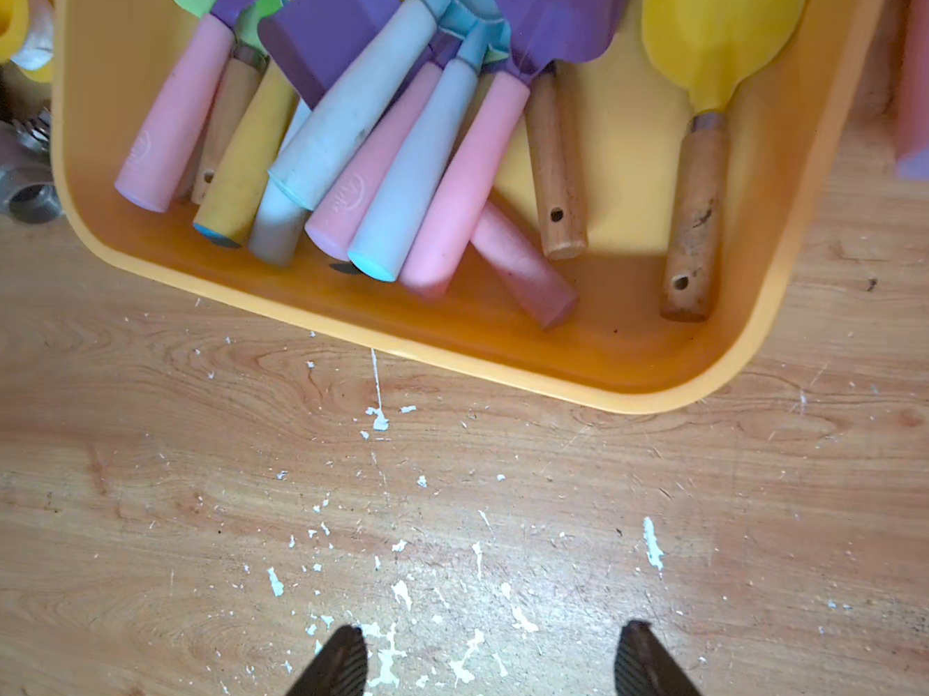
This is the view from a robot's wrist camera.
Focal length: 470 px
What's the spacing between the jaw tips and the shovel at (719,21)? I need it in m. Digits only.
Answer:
0.260
